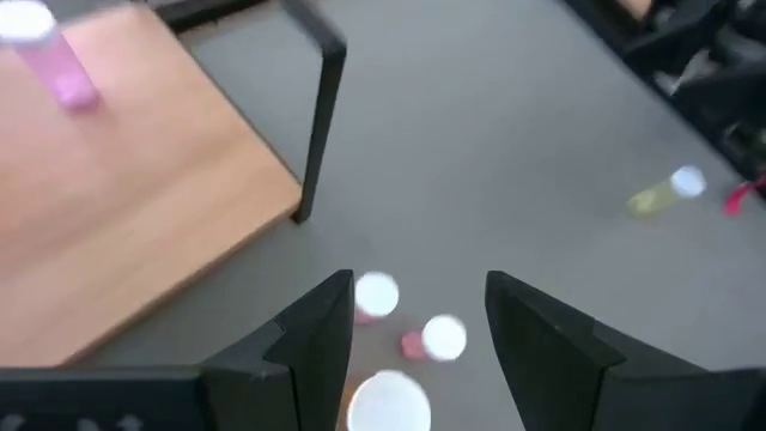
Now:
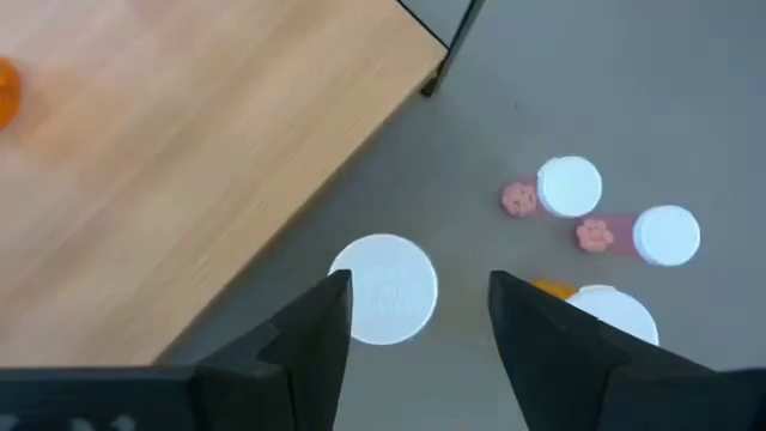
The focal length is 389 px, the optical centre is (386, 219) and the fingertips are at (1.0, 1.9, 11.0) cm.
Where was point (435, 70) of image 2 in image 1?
[294, 202]
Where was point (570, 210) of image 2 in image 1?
[376, 310]
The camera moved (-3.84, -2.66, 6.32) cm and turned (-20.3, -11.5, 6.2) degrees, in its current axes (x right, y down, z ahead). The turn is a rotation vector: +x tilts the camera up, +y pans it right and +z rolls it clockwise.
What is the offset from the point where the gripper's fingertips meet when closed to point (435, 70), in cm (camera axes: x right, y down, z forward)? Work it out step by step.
Match in image 1: (294, 202)
Lens distortion: small
With the camera's turn undone = (294, 202) rotated by (20.3, 11.5, -6.2) degrees = (361, 65)
Shift in x = 361 - 435 = -74 px
Pixels from centre = 361 - 386 = -25 px
Depth = (focal length * move right - pixels from centre * move ahead) / shift = (389 * (-3.84) - (-25) * 6.32) / (-74) = (-1493.76 - (-158)) / (-74) = -1335.76 / (-74) = 18.1 cm
Right of the camera = (x - centre x) * depth / focal length = (435 - 386) * 18.1 / 389 = 2.3 cm
Down from the camera = (y - centre y) * depth / focal length = (70 - 219) * 18.1 / 389 = -6.9 cm
Offset = (right, down, depth) - fingertips = (2.3, -6.9, 18.1) - (1.0, 1.9, 11.0) = (1.3, -8.8, 7.1) cm
Between the fingers? no
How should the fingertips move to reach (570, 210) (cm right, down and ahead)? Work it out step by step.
Match in image 1: (376, 310)
Lens distortion: small
With the camera's turn undone = (376, 310) rotated by (20.3, 11.5, -6.2) degrees = (457, 167)
Shift in x = 457 - 570 = -113 px
Pixels from centre = 457 - 386 = 71 px
Depth = (focal length * move right - pixels from centre * move ahead) / shift = (389 * (-3.84) - 71 * 6.32) / (-113) = (-1493.76 - 448.72) / (-113) = -1942.48 / (-113) = 17.2 cm
Right of the camera = (x - centre x) * depth / focal length = (570 - 386) * 17.2 / 389 = 8.1 cm
Down from the camera = (y - centre y) * depth / focal length = (210 - 219) * 17.2 / 389 = -0.4 cm
Offset = (right, down, depth) - fingertips = (8.1, -0.4, 17.2) - (1.0, 1.9, 11.0) = (7.1, -2.3, 6.2) cm
Between the fingers? no
